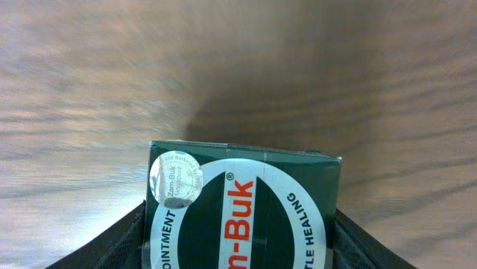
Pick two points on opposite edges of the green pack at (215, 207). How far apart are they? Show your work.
Physical span ≈ 5.8 cm
Opposite edges: (146, 203), (333, 215)
Apparent span = √((333 - 146)² + (215 - 203)²) = 187 px
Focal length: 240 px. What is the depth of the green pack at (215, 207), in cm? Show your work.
Depth = focal length · physical span / apparent span = 240 · 5.8 / 187 = 7.4 cm
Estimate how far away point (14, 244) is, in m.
0.114
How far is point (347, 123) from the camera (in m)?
0.113
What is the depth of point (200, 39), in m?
0.113
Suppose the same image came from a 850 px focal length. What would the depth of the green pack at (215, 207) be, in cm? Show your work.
Depth = focal length · physical span / apparent span = 850 · 5.8 / 187 = 26.4 cm
